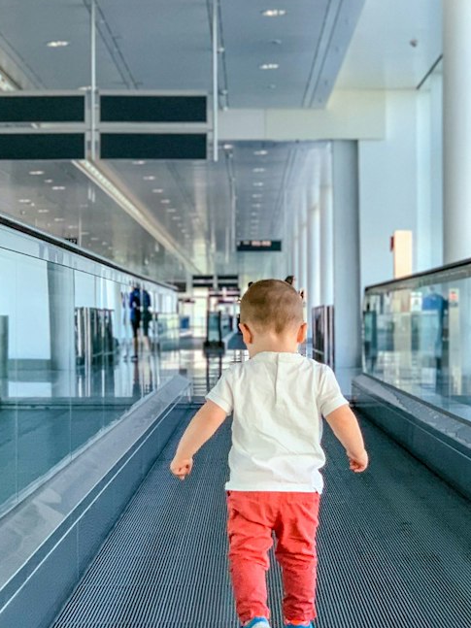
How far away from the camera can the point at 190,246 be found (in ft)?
210

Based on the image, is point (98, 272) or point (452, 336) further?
point (452, 336)

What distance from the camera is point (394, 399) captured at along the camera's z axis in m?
12.1

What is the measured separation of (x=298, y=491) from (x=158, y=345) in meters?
10.7

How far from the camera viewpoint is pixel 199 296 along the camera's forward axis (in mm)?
70655

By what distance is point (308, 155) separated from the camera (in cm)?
3007

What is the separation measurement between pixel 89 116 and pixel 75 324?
893 centimetres

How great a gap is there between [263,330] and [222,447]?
6411 mm

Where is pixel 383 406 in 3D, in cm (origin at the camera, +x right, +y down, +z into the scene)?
(144, 90, 1257)

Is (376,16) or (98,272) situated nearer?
(98,272)

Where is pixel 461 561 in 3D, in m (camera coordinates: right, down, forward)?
(0.98, 1.07, 5.57)

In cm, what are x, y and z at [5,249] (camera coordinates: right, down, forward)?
(-84, -23, 481)

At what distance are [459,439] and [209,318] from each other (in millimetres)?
33511

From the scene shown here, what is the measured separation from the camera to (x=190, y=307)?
6807cm

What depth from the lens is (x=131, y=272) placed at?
1076 centimetres

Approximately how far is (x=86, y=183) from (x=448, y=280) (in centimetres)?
2503

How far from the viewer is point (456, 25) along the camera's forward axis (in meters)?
17.4

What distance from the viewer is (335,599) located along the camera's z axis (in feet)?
16.1

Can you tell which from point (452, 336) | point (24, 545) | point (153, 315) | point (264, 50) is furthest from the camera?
point (264, 50)

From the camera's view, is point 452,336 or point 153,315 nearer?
point 452,336

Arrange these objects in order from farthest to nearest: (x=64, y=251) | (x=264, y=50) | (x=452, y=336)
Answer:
(x=264, y=50) > (x=452, y=336) > (x=64, y=251)

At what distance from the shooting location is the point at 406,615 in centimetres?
461

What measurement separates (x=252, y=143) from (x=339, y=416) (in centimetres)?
2168
